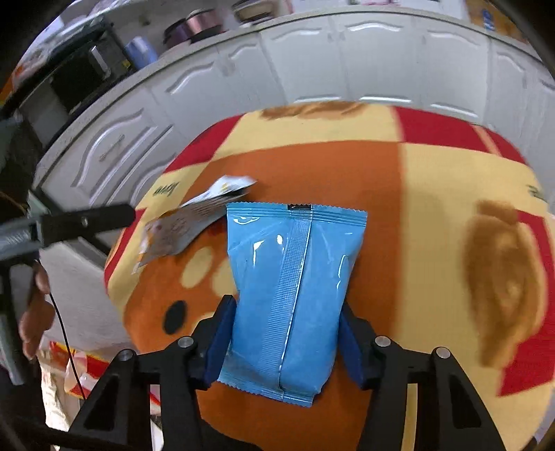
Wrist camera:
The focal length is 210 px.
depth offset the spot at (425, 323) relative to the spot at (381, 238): -3.9 centimetres
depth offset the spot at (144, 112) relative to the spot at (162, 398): 44.9 centimetres
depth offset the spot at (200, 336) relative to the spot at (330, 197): -9.5 centimetres
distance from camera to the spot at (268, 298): 10.6 centimetres
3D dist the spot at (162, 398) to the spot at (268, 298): 7.1 centimetres
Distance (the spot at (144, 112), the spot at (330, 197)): 70.5 centimetres
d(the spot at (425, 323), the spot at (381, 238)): 6.7 centimetres
